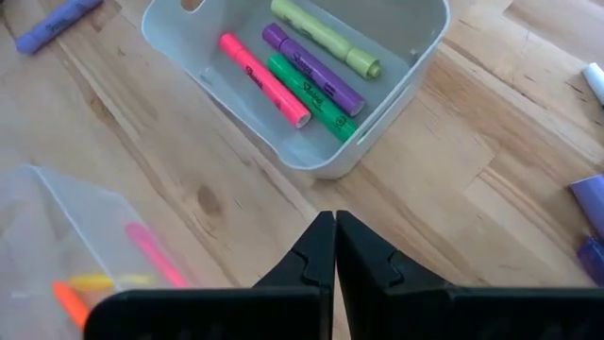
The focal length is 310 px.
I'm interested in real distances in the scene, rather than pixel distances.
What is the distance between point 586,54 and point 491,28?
2.72 inches

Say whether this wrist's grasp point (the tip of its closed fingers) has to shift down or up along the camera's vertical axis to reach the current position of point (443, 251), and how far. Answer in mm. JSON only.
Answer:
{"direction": "down", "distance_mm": 40}

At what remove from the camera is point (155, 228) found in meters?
0.288

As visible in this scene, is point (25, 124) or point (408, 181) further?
point (25, 124)

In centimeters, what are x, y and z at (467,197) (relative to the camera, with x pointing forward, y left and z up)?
(22.8, -12.0, -2.0)

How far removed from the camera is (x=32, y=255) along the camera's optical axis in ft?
1.038

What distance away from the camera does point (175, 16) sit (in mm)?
254

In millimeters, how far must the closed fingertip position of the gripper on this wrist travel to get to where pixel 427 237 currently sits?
147

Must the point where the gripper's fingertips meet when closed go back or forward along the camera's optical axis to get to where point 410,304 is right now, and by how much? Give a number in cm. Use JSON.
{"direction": "back", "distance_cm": 6.3}

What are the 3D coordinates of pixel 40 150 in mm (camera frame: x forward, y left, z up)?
(346, 305, 24)

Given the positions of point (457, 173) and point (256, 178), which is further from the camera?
point (256, 178)

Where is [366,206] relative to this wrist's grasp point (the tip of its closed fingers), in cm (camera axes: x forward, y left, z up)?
(13.5, -3.7, -0.9)

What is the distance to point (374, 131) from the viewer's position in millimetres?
216

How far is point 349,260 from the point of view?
80mm

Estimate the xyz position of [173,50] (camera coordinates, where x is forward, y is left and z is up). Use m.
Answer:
(0.257, 0.113, 0.102)

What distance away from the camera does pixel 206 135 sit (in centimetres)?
29.7

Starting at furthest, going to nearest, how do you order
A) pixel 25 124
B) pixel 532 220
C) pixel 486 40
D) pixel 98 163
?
pixel 25 124
pixel 98 163
pixel 486 40
pixel 532 220

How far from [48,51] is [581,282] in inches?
22.84

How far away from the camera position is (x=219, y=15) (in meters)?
0.283

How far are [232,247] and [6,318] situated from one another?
255 mm

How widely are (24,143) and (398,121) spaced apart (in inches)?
16.55

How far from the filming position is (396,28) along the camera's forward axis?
0.779 ft

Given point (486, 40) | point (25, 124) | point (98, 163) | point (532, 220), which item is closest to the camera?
point (532, 220)

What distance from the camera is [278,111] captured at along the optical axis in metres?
0.281

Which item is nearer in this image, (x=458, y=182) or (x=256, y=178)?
(x=458, y=182)

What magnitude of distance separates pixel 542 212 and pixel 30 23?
0.605 m

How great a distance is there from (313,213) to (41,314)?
29.0cm
